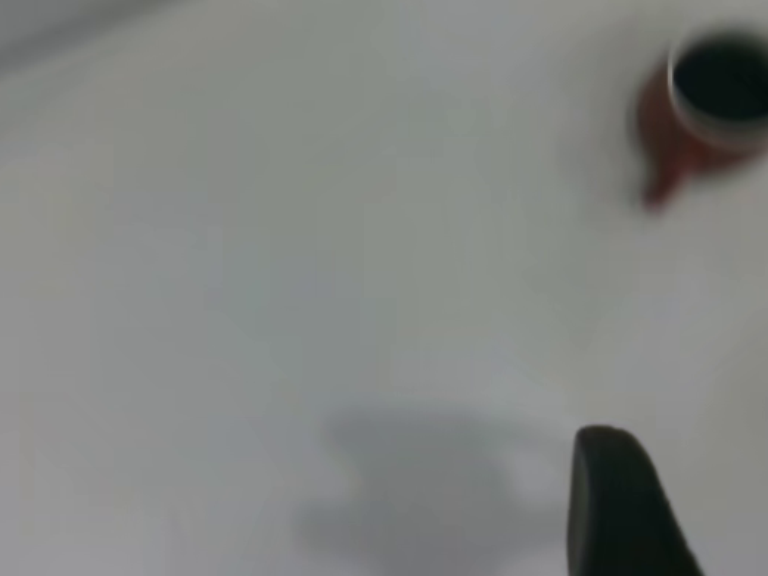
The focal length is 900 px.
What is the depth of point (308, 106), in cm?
64.6
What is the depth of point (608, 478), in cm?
10.7
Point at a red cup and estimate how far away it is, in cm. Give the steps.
Pixel: (715, 108)
Edge pixels: (676, 44), (737, 164)
Span in the image = √((737 − 676)² + (164 − 44)²) = 135 px
Real span ≈ 8.2 cm
Depth = focal length × real span / span in the image = 900 × 8.2 / 135 = 54.7 cm
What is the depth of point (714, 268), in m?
0.605
